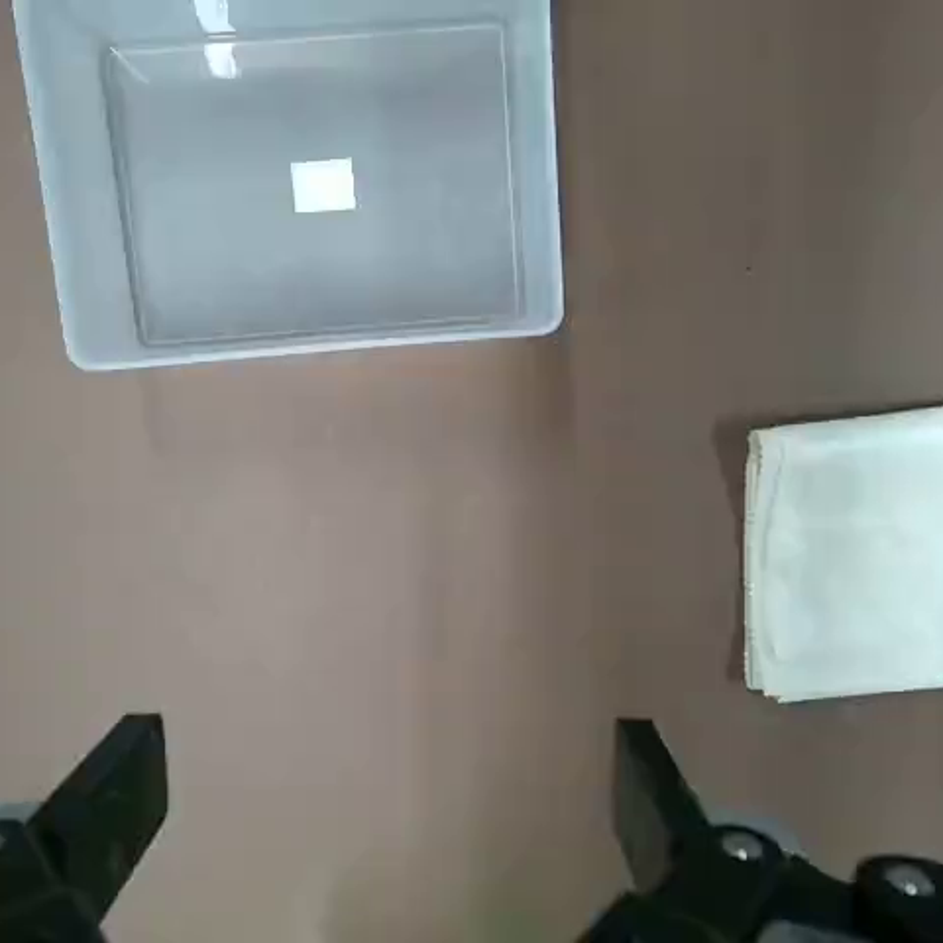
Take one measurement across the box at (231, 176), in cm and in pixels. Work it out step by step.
Actual size: about 32.4 cm
Edge pixels: (44, 185), (556, 161)
Size in pixels = sqrt((556 - 44)^2 + (185 - 161)^2) = 513 px
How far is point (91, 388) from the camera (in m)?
0.592
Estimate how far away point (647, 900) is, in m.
0.080
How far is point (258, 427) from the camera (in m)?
0.601
